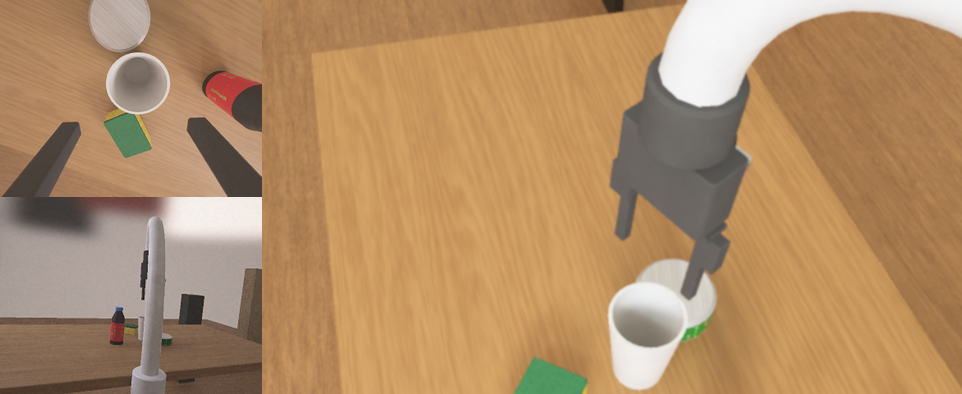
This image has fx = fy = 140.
**Question:** what depth is the sponge at column 127, row 132 at
(in mm) Use a full sentence.
**Answer:** Seen from the camera, the sponge at column 127, row 132 lies at a depth of 253 mm.

**Question:** what depth is the can at column 119, row 23 at
(in mm) Use a full sentence.
**Answer:** Seen from the camera, the can at column 119, row 23 lies at a depth of 194 mm.

**Question:** what depth is the spot at pixel column 194, row 16 at
(in mm) Use a full sentence.
**Answer:** Seen from the camera, the spot at pixel column 194, row 16 lies at a depth of 218 mm.

**Question:** what depth is the spot at pixel column 185, row 45 at
(in mm) Use a full sentence.
**Answer:** Seen from the camera, the spot at pixel column 185, row 45 lies at a depth of 233 mm.

